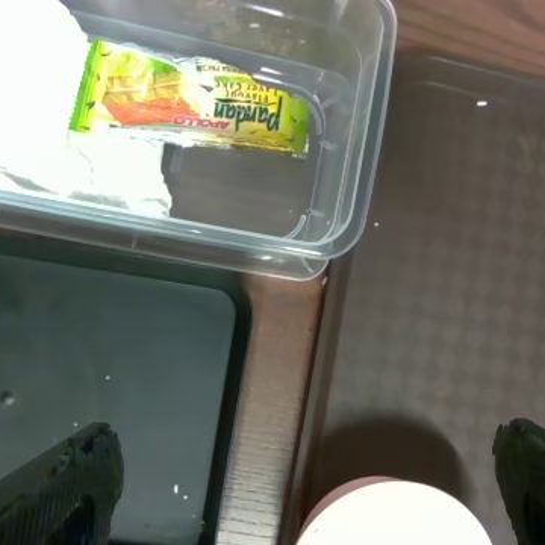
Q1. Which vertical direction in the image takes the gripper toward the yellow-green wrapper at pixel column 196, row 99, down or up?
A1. Up

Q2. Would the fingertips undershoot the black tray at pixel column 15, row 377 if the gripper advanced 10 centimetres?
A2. Yes

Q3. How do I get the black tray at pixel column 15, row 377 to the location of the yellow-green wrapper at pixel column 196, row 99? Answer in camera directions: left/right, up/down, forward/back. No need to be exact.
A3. Right: 11 centimetres, up: 17 centimetres, forward: 1 centimetre

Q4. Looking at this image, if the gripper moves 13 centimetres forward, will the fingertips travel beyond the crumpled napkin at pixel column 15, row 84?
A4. No

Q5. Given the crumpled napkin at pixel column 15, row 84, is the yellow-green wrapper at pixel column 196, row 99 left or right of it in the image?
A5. Right

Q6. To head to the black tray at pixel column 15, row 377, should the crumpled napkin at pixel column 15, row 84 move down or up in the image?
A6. Down

